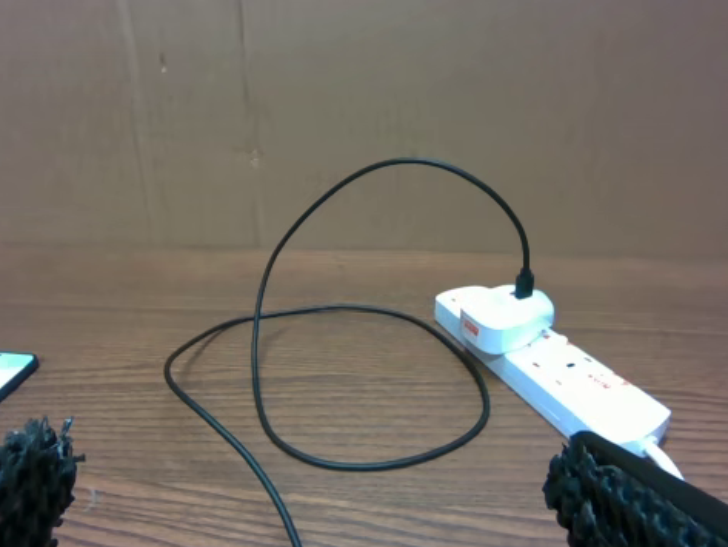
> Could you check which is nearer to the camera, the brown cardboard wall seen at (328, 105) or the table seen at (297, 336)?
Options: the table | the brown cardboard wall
the table
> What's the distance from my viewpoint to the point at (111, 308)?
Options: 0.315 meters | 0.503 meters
0.503 meters
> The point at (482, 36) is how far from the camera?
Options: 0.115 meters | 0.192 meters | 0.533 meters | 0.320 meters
0.533 meters
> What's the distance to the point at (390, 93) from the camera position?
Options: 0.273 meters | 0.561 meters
0.561 meters
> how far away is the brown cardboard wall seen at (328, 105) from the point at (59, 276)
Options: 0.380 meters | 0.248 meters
0.380 meters
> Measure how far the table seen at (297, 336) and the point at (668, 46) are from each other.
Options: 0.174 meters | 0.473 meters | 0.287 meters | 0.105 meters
0.473 meters
